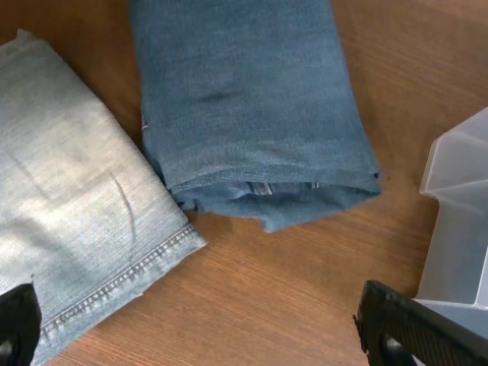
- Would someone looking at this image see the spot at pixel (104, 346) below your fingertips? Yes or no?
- yes
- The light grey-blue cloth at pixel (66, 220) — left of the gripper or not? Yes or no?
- yes
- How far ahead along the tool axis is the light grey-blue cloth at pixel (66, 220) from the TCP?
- around 15.5 cm
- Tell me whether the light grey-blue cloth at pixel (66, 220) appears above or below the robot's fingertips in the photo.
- above
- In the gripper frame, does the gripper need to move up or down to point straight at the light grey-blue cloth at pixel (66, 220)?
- down
